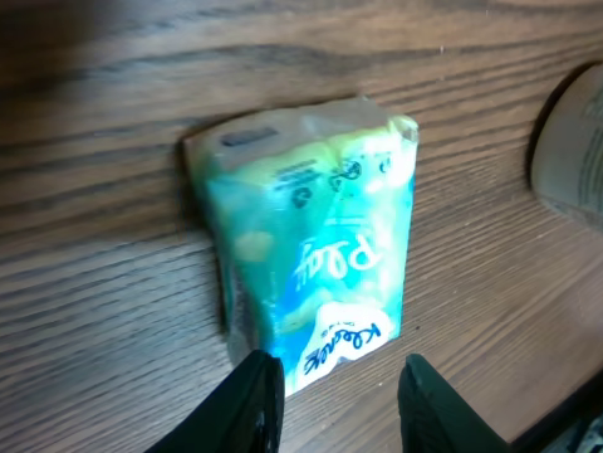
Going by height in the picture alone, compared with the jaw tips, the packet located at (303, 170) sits higher.
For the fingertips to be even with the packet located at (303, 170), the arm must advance 11 millimeters.
